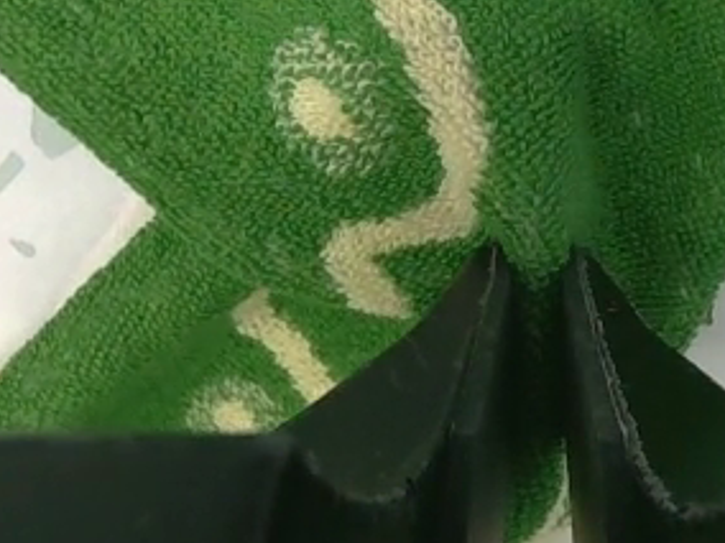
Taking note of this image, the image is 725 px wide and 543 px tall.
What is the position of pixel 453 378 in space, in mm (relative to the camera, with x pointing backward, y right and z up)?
(-95, 9, -10)

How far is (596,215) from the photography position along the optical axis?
139mm

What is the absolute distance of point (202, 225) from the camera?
15.5 centimetres

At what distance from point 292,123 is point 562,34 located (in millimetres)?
40

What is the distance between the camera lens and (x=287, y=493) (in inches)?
1.59

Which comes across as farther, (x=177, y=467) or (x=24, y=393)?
(x=24, y=393)

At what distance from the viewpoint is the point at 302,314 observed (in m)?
0.170

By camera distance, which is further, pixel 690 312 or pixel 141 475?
pixel 690 312

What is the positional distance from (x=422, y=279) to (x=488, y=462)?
1.82 inches

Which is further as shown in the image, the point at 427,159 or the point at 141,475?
the point at 427,159

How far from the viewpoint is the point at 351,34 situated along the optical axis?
5.43 inches

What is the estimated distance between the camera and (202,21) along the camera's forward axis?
0.147 meters

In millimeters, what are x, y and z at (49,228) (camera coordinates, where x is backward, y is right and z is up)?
(-198, -57, 9)

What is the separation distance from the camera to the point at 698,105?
0.446 ft

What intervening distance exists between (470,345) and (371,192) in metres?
0.045

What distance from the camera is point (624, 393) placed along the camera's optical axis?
0.291 feet

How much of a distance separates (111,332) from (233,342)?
20 millimetres

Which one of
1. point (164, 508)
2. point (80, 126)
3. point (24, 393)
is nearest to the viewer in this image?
point (164, 508)

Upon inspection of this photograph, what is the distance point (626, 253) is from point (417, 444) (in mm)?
74

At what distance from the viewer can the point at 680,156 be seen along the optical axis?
0.139 metres

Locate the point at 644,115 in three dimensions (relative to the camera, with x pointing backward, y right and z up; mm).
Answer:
(-137, 40, 22)

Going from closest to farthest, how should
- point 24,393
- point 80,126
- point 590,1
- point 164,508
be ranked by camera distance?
point 164,508 → point 590,1 → point 80,126 → point 24,393

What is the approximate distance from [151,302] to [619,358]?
3.83 inches
